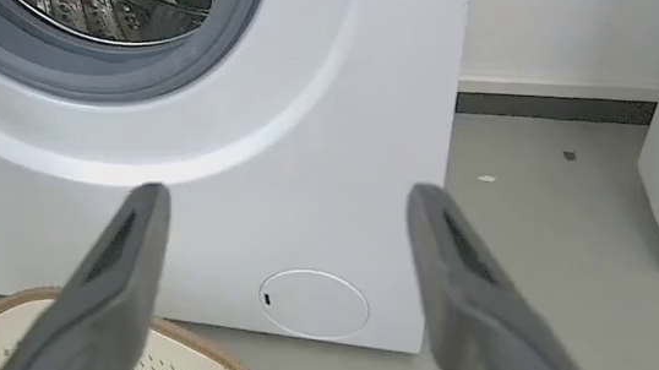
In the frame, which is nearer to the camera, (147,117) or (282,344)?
(147,117)

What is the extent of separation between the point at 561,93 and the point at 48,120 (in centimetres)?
77.4

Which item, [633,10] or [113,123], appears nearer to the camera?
[113,123]

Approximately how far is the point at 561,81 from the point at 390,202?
58.3cm

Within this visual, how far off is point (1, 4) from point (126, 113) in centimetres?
16.8

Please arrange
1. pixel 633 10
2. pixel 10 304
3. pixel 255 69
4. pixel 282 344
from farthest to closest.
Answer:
pixel 633 10 > pixel 282 344 > pixel 10 304 > pixel 255 69

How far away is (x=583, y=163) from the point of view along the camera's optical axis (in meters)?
0.938

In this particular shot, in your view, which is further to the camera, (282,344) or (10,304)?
(282,344)

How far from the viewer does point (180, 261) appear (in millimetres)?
601

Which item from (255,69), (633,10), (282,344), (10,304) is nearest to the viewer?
(255,69)

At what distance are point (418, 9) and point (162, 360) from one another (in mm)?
380

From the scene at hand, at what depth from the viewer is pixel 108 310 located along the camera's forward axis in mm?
82

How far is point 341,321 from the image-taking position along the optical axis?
0.630 m

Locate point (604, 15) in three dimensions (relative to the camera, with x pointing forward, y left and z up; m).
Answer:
(0.893, -0.394, 0.246)

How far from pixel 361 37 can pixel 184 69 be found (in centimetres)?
15.1

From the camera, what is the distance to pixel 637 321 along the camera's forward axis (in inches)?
28.13

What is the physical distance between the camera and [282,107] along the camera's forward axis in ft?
1.585

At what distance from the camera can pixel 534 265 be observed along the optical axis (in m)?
0.784

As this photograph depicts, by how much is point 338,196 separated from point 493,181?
0.459 metres

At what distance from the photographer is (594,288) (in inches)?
29.72

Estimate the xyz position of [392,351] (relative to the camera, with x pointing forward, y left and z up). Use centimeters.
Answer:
(68.6, -6.9, -18.4)

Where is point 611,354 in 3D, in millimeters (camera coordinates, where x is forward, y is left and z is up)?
(682, -304, -183)

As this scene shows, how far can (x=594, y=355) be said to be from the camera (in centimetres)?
68.1
